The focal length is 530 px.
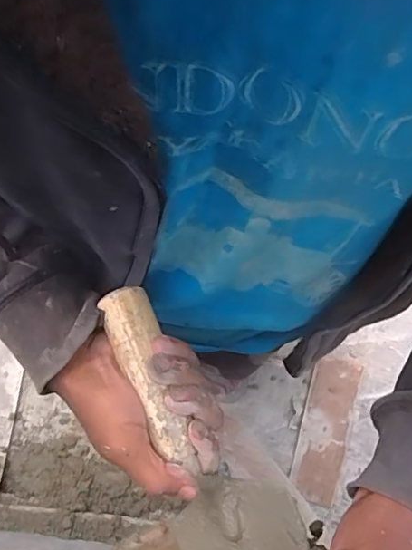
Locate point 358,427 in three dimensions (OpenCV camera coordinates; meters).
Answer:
(0.357, 0.360, 1.238)

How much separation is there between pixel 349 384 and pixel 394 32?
1.17 metres

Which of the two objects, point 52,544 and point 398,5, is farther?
point 52,544

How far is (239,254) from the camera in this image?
309mm

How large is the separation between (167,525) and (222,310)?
183mm

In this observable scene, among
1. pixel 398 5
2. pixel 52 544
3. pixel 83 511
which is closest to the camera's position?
pixel 398 5

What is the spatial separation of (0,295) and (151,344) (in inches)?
4.05

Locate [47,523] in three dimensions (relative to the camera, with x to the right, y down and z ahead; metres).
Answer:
(-0.348, 0.545, 1.107)

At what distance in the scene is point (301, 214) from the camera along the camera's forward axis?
10.65 inches

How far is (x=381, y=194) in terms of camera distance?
0.822 feet

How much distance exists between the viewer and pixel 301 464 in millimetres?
1204

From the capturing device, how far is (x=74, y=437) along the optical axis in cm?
123.2

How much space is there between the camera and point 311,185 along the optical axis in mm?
248

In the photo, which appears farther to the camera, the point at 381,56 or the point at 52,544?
the point at 52,544

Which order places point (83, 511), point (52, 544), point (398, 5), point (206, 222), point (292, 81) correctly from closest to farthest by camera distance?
point (398, 5) < point (292, 81) < point (206, 222) < point (52, 544) < point (83, 511)

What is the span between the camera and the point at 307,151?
0.23 meters

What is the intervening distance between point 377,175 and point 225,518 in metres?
0.25

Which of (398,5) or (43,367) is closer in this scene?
(398,5)

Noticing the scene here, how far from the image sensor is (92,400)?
323 mm

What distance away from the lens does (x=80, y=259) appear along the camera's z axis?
36.5cm

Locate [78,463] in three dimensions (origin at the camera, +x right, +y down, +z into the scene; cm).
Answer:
(-30.1, 44.4, 120.2)

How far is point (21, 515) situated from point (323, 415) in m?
0.72

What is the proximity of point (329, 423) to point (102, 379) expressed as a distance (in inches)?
39.59
